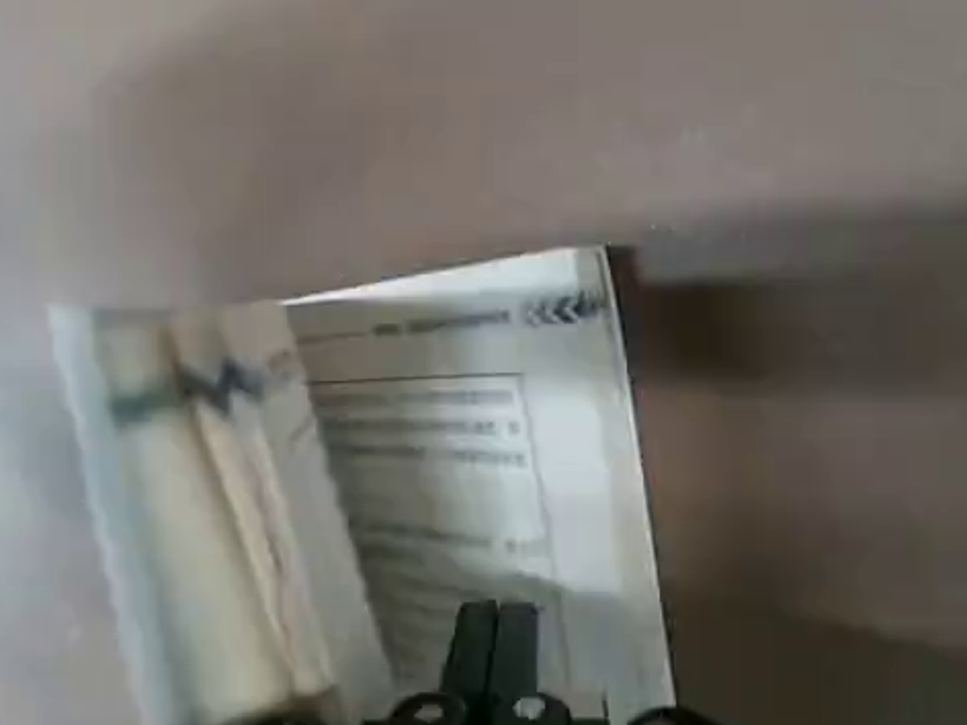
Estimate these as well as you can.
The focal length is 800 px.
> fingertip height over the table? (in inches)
1.0
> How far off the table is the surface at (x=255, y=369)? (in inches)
1.3
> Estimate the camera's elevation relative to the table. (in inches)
5.1
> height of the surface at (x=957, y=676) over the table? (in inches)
0.0
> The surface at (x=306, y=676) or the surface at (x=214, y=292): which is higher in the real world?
surface at (x=306, y=676)
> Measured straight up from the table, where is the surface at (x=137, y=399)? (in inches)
2.2
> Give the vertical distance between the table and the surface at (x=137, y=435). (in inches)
2.2
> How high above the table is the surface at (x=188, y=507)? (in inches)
2.1
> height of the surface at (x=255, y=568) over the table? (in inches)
1.8
